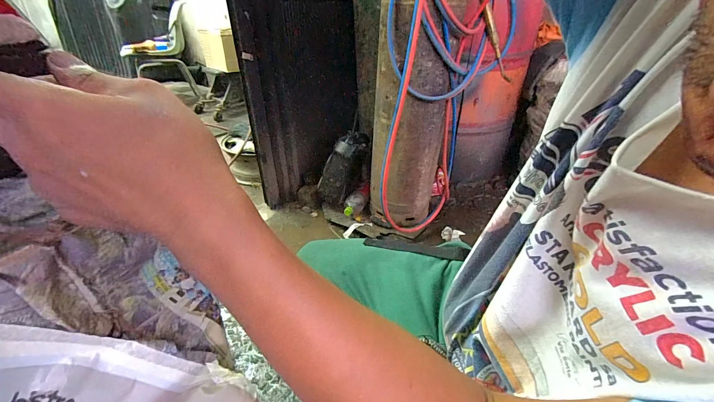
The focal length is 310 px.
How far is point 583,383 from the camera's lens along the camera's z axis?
9.07 inches

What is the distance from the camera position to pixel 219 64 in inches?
88.03

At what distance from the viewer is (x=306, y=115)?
1.33 m

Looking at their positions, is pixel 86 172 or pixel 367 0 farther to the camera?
pixel 367 0

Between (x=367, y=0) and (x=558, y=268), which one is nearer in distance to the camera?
(x=558, y=268)

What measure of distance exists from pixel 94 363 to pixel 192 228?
145 mm

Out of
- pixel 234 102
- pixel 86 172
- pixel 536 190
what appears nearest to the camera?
pixel 86 172

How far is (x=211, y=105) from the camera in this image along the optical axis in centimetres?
236.1

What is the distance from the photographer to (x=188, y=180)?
6.55 inches

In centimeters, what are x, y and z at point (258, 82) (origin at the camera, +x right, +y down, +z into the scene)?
(-37.5, -45.2, 118.3)

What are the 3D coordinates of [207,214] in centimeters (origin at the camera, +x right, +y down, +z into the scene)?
(-7.9, 0.7, 16.5)

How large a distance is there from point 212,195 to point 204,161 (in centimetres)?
2.2

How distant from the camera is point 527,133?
1.42 m

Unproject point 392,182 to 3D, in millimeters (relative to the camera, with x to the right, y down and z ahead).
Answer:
(128, -70, 1141)

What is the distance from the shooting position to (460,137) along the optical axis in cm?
139.3

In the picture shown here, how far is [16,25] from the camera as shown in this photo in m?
0.21

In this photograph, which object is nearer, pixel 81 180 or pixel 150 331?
pixel 81 180

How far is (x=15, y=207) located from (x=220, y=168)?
0.13 m

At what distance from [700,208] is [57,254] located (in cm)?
35.7

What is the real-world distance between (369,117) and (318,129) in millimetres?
233

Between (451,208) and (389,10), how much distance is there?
0.81 meters

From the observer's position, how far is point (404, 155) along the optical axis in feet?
3.57

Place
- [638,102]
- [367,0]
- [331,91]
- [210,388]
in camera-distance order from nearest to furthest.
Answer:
1. [638,102]
2. [210,388]
3. [367,0]
4. [331,91]
